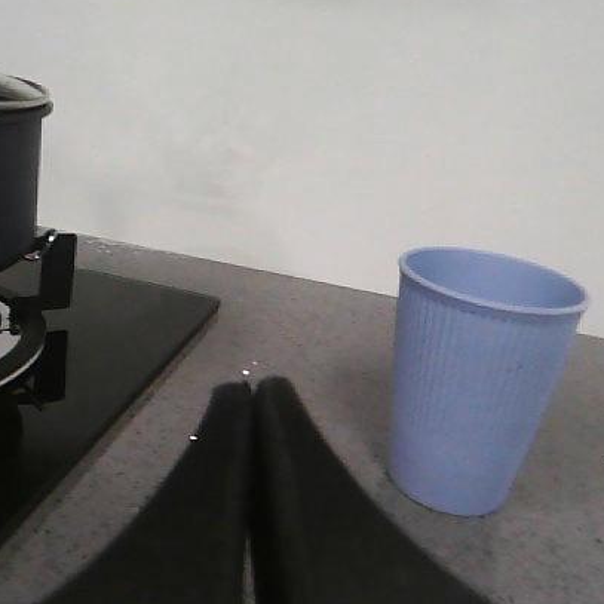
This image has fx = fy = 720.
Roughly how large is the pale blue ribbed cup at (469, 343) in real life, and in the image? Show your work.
Real size ≈ 12.1 cm
Edge pixels: (412, 497), (503, 255)
Apparent size = √((503 − 412)² + (497 − 255)²) = 259 px
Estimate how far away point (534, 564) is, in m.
0.301
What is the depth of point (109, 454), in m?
0.342
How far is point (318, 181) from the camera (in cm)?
60.0
